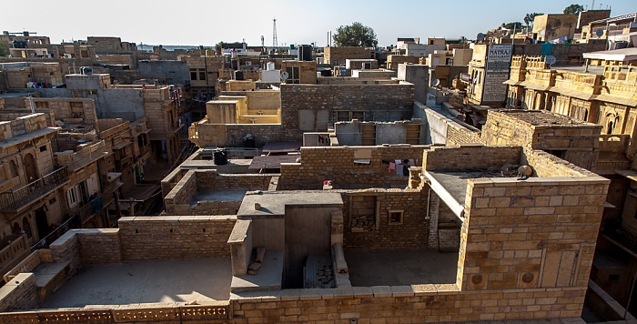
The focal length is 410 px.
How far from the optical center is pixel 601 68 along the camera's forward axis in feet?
85.5

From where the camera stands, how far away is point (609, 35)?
36.6m

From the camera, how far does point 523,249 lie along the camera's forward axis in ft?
26.7

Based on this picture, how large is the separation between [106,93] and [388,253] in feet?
90.4

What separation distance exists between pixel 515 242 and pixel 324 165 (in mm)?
7611

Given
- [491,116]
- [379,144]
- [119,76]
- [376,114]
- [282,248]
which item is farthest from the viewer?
[119,76]

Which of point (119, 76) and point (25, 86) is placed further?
point (119, 76)

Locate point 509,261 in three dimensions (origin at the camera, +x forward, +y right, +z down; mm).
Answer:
(8203, 3853, 2014)

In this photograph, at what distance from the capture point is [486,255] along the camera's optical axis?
814cm

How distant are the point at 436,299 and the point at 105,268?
8.75m

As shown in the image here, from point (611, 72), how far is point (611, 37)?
1720 centimetres

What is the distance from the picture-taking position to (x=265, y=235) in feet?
32.3

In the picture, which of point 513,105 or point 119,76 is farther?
point 119,76

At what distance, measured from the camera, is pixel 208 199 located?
590 inches

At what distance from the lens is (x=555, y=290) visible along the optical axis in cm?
837

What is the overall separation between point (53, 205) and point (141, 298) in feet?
37.0

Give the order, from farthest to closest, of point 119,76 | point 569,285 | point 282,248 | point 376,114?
1. point 119,76
2. point 376,114
3. point 282,248
4. point 569,285

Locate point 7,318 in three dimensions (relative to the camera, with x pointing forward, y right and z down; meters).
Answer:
(8.52, -6.52, 3.27)

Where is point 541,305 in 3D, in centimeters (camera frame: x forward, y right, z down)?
(847, 466, 299)

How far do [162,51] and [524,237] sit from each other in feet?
246

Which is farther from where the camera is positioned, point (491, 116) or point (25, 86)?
point (25, 86)

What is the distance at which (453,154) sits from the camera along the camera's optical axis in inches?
450

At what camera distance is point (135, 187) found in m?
28.8
